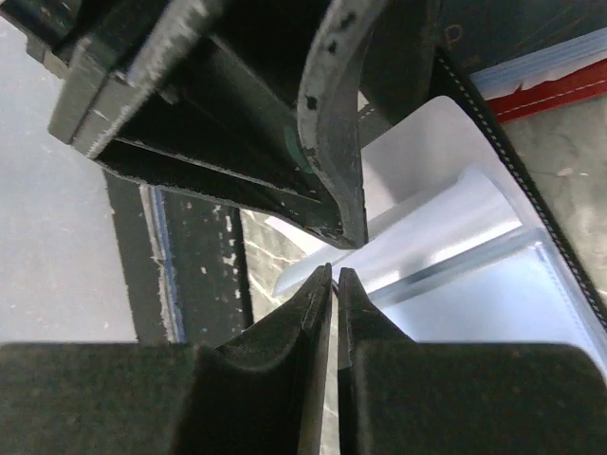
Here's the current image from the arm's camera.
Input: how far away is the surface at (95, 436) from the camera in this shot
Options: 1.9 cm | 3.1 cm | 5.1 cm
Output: 3.1 cm
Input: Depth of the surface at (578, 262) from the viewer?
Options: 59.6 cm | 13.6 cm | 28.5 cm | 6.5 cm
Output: 13.6 cm
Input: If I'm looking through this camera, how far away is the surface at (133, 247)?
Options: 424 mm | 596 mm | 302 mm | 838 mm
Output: 302 mm
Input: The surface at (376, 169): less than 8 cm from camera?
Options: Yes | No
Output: No
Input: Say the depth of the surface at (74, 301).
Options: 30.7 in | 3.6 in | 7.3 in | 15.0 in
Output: 15.0 in
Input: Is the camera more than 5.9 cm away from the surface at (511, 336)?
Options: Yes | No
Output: Yes
